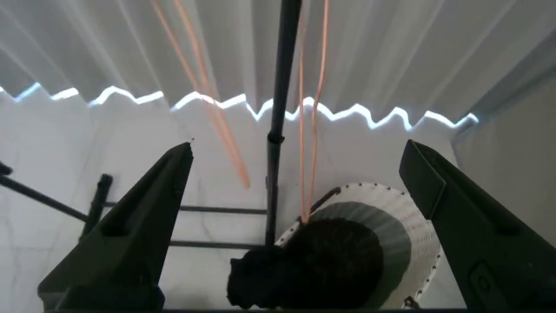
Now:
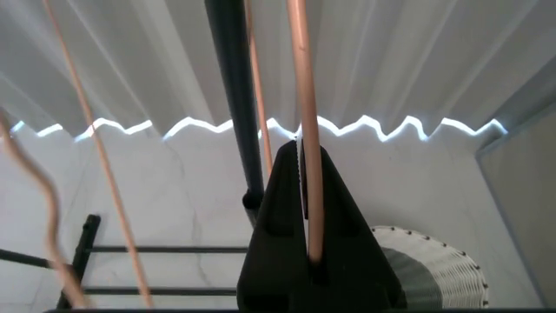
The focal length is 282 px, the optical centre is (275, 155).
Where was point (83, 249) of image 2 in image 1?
[98, 204]
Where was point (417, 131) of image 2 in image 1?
[403, 121]
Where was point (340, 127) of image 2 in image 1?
[334, 112]
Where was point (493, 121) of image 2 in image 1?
[470, 115]
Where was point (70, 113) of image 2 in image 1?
[86, 79]
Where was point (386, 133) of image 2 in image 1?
[375, 121]
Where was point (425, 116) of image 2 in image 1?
[410, 108]
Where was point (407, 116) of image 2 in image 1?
[395, 107]
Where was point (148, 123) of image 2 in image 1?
[159, 94]
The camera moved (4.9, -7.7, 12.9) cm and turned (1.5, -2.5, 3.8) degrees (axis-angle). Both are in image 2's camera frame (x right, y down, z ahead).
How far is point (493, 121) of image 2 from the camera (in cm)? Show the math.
Same point in image 1: (470, 115)
Lens distortion: small
Corrected for the turn = (470, 115) rotated by (-1.5, 2.5, -3.8) degrees = (485, 108)
Parallax in y = 108 - 121 = -13 px
Pixels from centre = 108 - 155 = -47 px
Depth = (focal length * move down - pixels from centre * move ahead) / parallax = (282 * (-7.7) - (-47) * 12.9) / (-13) = (-2171.4 - (-606.3)) / (-13) = -1565.1 / (-13) = 120.4 cm
